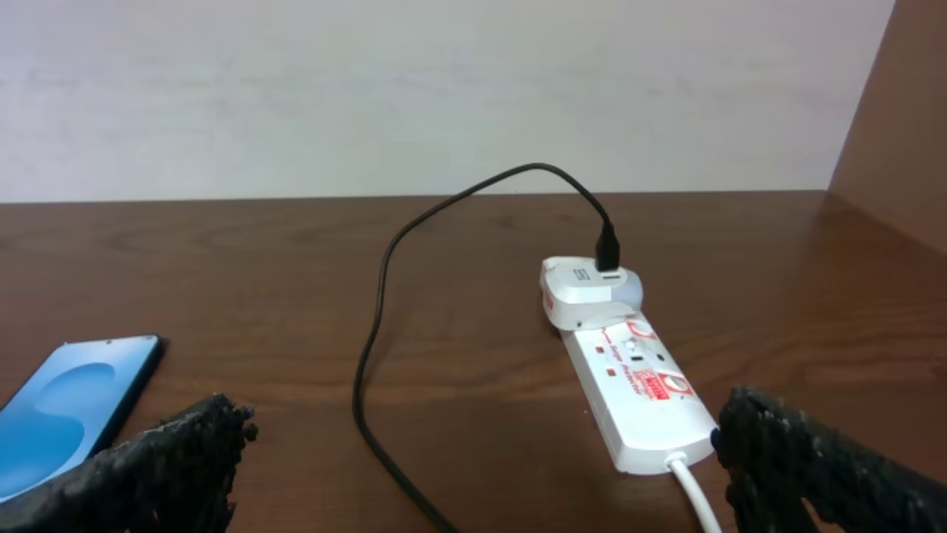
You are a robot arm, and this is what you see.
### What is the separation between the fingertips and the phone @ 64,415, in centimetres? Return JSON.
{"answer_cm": 32.3}

